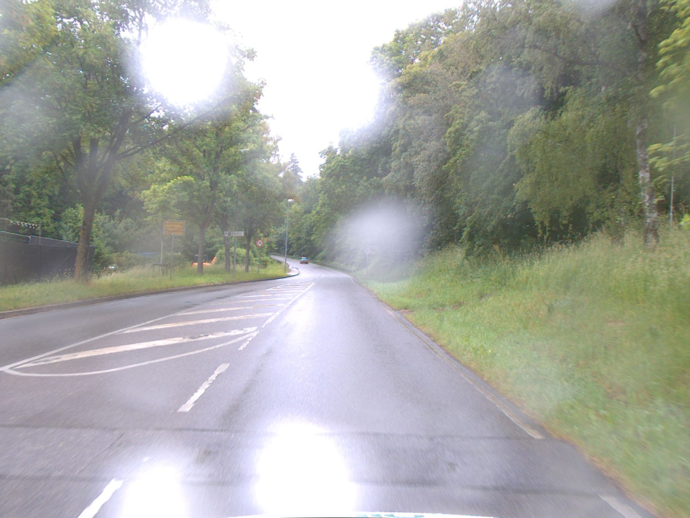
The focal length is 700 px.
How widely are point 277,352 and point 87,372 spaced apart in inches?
127

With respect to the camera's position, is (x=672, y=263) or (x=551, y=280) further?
(x=551, y=280)

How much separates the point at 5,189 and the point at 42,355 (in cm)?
7109

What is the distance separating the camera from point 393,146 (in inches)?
2162

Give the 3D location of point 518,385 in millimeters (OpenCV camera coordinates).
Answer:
(2111, 1470, 8545)

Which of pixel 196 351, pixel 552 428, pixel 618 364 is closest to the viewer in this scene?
pixel 552 428

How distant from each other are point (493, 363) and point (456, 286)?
17.6 meters

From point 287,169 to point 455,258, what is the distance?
33767 millimetres

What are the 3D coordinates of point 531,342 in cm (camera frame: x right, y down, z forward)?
(347, 149, 1302)

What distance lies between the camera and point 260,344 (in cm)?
1190

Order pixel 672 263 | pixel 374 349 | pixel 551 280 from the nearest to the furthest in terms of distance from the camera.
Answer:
pixel 374 349, pixel 672 263, pixel 551 280

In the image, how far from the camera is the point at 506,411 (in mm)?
7136

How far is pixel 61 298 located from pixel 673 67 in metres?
16.5

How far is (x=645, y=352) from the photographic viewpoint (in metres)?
9.86

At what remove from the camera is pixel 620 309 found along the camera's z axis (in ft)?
42.5

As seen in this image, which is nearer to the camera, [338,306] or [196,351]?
[196,351]

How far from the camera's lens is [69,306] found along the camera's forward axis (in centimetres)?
1947

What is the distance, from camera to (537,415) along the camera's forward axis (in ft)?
23.0

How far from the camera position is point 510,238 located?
2671 cm

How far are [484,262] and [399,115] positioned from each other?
69.3ft

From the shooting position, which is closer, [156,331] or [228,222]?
[156,331]

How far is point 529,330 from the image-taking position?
1435 centimetres

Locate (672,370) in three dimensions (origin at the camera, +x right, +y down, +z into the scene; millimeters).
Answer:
(4146, 1341, 8888)
